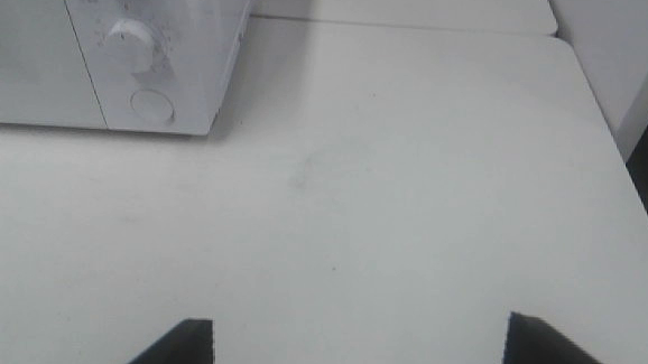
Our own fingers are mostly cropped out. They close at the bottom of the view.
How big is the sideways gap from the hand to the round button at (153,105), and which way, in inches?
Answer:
Left by 6.8 inches
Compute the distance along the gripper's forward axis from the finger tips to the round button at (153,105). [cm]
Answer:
40.1 centimetres
